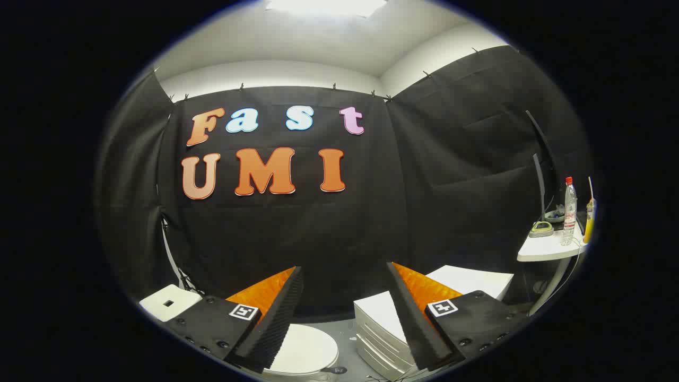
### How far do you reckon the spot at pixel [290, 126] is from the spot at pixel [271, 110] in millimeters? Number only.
234

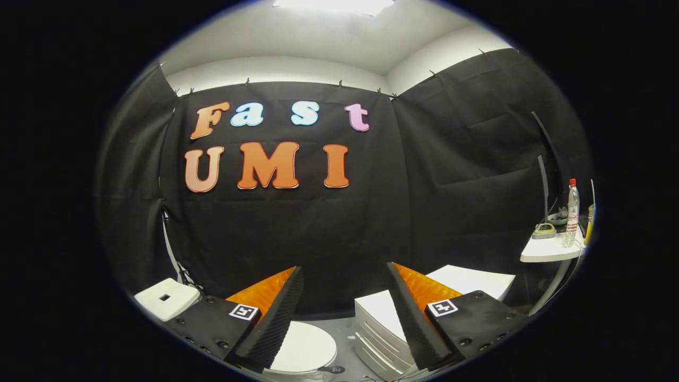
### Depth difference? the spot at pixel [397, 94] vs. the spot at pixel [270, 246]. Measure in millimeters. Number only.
518

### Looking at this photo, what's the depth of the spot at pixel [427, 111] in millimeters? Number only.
1140

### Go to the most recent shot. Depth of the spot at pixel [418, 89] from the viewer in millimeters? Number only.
1160

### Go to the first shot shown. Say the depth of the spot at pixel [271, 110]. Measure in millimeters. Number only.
1059

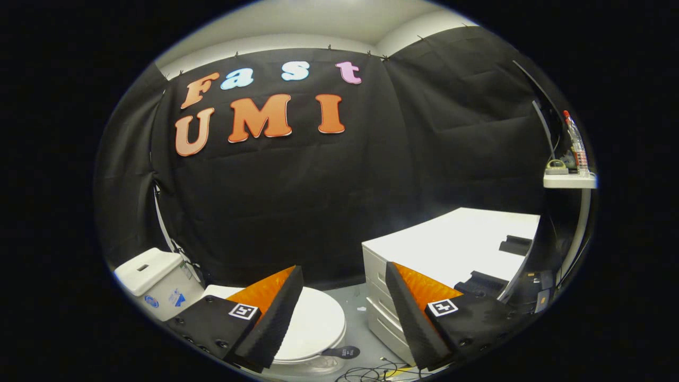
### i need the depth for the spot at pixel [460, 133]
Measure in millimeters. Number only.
822

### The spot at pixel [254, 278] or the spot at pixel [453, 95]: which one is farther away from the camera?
spot at pixel [254, 278]

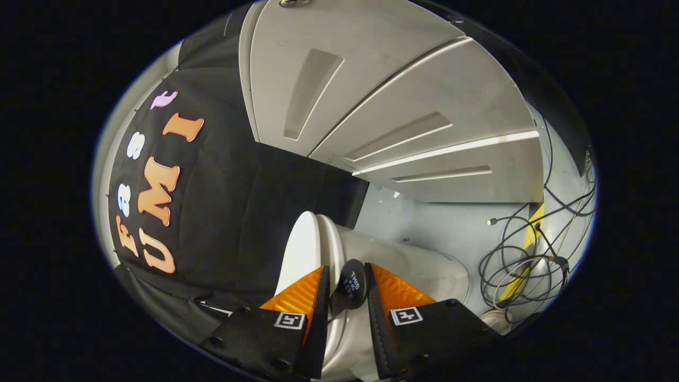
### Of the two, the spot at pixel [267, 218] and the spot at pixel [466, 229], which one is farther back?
spot at pixel [267, 218]

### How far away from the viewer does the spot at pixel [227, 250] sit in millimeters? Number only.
847

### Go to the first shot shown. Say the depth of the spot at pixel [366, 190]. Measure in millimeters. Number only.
1241

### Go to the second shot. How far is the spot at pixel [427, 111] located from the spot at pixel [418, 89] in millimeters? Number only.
309

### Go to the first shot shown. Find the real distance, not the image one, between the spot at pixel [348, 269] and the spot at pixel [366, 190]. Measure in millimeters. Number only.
669

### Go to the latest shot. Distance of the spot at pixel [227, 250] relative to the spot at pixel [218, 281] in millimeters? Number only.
350

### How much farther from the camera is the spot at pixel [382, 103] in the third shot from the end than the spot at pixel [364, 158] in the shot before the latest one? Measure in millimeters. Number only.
320

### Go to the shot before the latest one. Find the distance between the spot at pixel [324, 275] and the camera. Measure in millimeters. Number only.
1143

